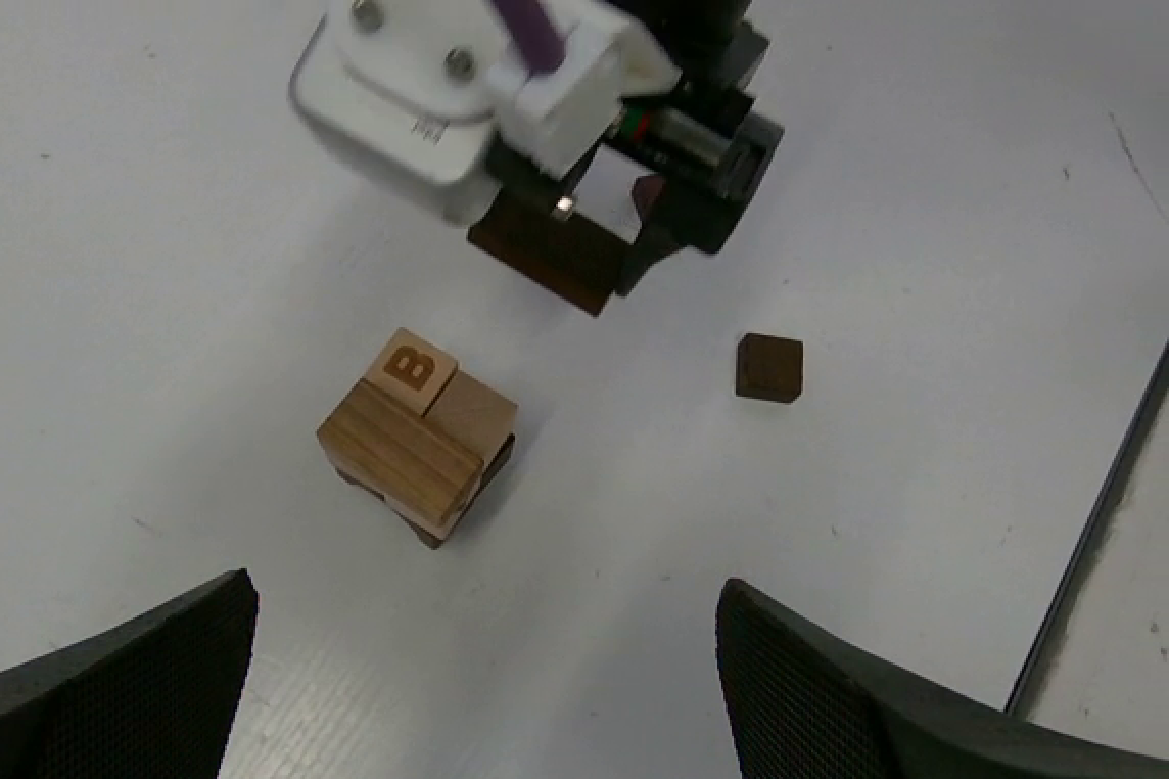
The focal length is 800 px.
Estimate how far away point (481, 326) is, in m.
0.405
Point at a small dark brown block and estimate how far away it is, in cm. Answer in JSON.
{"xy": [771, 362], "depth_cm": 39.8}
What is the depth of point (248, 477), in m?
0.375
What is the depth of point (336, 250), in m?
0.410
